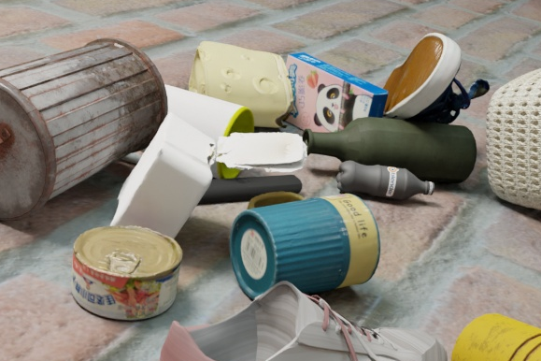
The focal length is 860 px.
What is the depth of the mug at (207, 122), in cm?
93.2
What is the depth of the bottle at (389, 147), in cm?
101.5
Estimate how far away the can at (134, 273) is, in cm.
68.8
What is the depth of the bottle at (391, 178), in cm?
96.7
